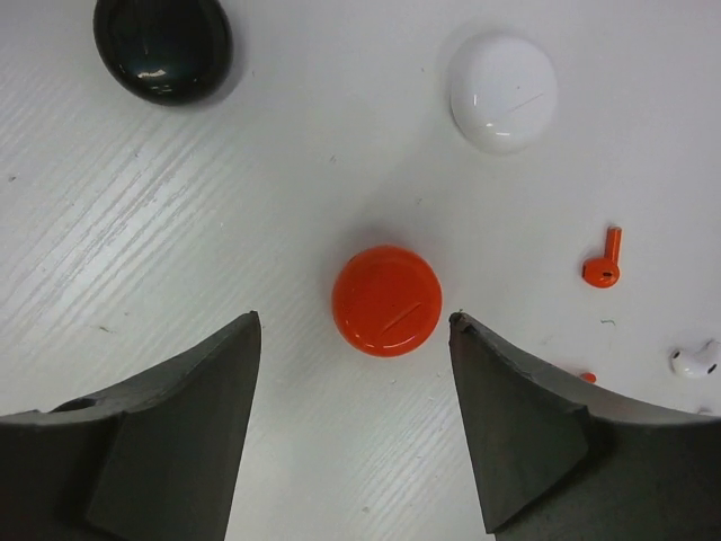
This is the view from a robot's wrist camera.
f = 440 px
(1) Q: lateral offset of the white earbud at (x=690, y=365) from the end effector's fingertips. Measure in millimetres.
Solution: Looks like 180mm right.
(2) Exercise: find the lateral displacement from the fingertips to the orange earbud at (x=602, y=273). Measure in millimetres.
Solution: Roughly 122mm right for the orange earbud at (x=602, y=273).
(3) Would the gripper still be short of the orange earbud at (x=602, y=273) after advancing 120mm in the direction it points? True or false?
Solution: False.
(4) How far forward until the jaws are level with the white earbud at (x=690, y=365) (millimetres)?
Solution: 27mm from the fingertips.
